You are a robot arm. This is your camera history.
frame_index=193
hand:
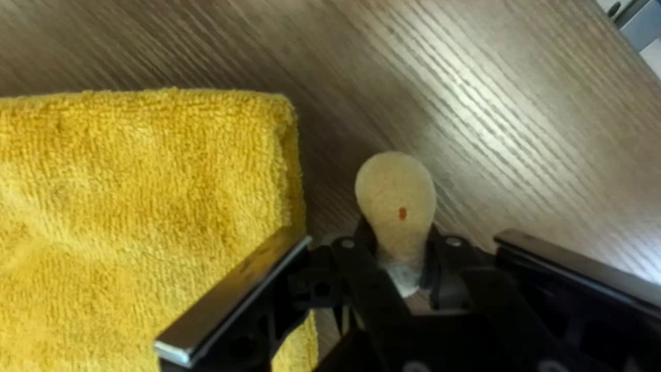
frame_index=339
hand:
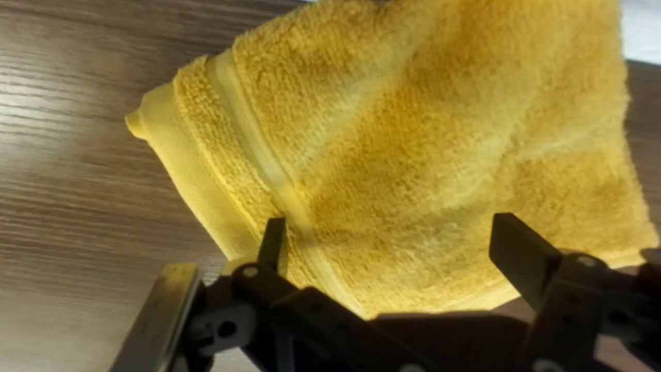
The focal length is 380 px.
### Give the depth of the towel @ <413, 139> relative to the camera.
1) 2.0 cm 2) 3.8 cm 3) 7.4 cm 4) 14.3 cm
4

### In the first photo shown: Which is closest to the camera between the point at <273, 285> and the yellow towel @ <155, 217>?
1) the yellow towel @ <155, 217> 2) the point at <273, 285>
2

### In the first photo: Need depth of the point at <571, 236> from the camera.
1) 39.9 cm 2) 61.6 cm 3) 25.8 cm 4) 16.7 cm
4

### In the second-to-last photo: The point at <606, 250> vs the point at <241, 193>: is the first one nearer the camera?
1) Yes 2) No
2

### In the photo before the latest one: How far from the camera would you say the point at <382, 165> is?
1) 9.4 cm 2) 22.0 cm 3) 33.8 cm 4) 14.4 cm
4

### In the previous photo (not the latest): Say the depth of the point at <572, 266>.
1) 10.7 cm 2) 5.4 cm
1

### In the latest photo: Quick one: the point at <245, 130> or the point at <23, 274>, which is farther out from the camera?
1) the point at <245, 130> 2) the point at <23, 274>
2

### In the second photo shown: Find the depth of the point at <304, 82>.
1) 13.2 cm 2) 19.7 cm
1

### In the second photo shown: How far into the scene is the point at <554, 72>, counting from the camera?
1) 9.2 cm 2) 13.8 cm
2

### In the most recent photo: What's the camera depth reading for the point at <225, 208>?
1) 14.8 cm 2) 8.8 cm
1

